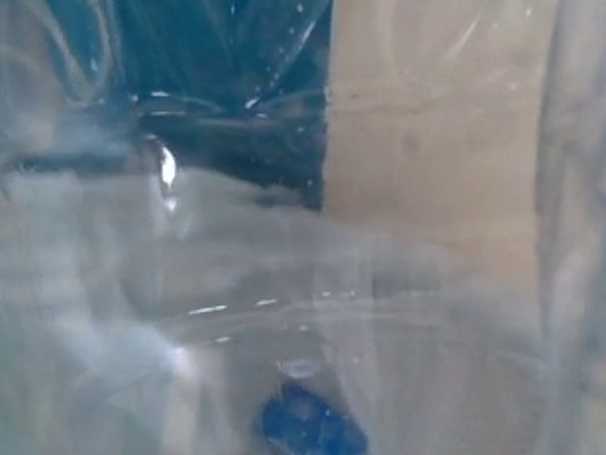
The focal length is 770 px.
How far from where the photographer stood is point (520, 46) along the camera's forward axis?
0.730 ft

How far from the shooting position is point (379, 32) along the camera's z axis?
8.83 inches

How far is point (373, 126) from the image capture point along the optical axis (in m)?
0.246

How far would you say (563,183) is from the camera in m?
0.256

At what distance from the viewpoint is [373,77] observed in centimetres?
23.5

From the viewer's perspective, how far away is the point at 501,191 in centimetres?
25.8

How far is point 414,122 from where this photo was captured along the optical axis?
0.243 m

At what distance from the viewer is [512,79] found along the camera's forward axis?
0.230 m
